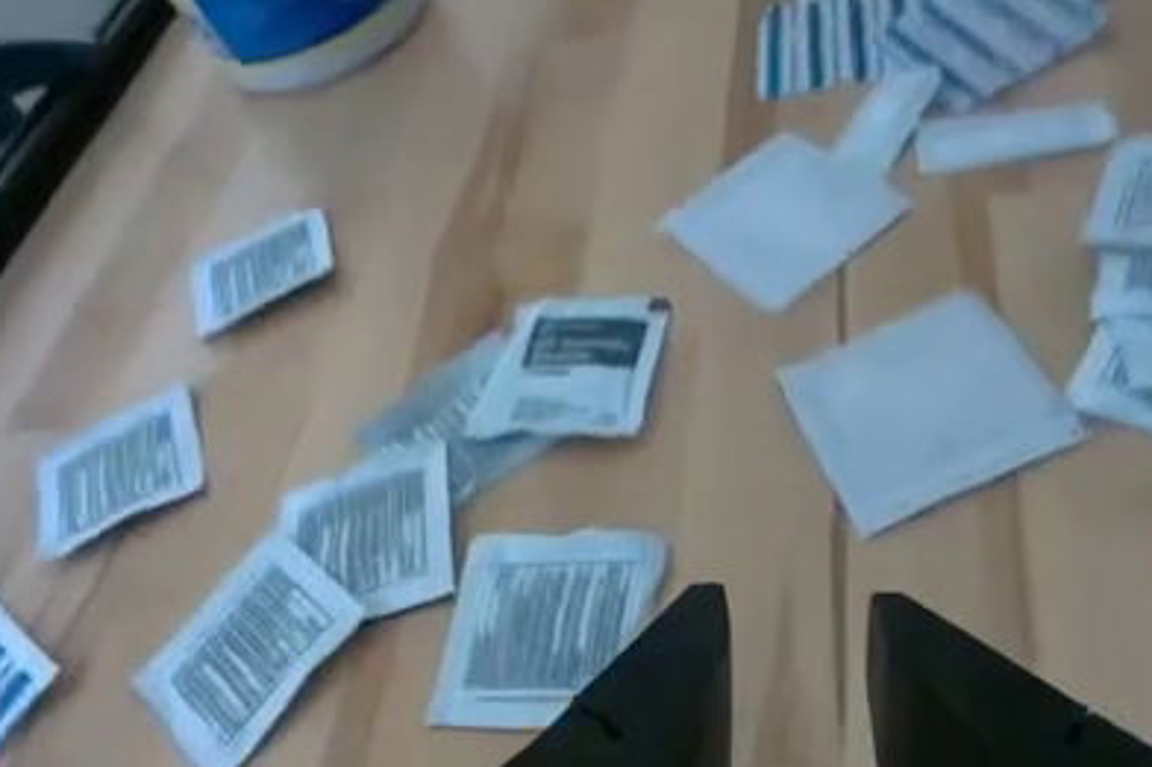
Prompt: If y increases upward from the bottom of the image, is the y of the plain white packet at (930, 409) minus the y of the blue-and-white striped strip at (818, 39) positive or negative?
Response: negative

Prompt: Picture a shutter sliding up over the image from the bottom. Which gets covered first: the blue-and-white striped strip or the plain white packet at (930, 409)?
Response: the plain white packet

